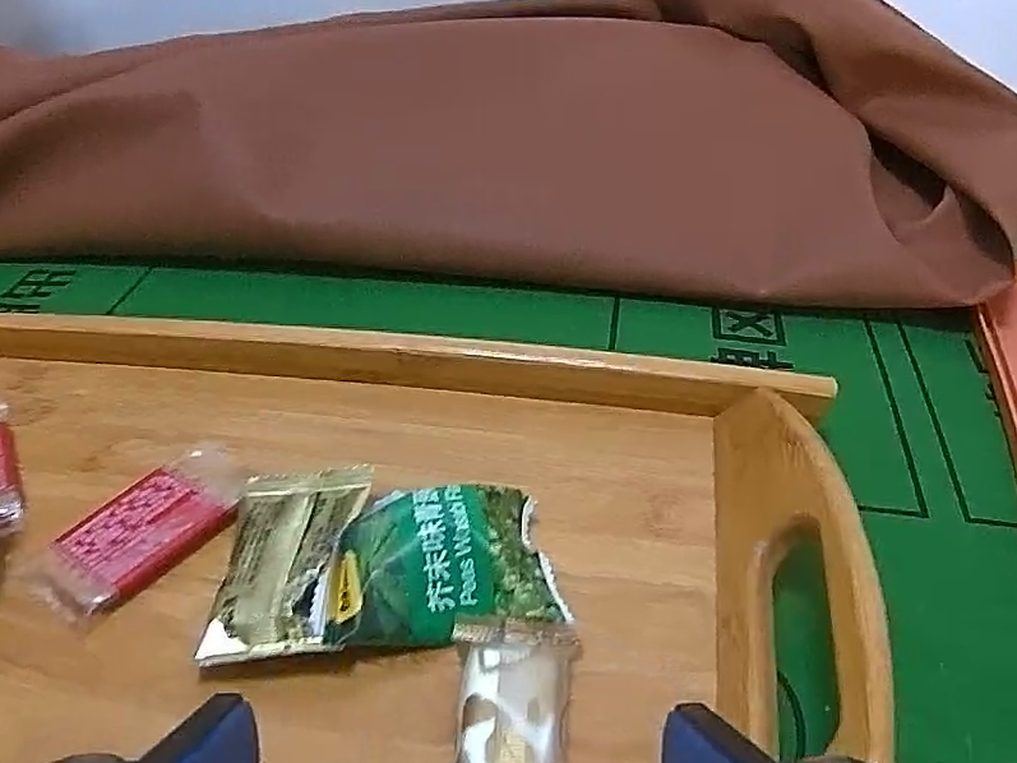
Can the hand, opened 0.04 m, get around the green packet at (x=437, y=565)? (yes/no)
No

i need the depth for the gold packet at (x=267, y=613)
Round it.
Maybe 0.25 m.

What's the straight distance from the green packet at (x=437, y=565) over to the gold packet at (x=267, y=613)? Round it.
My estimate is 0.05 m.

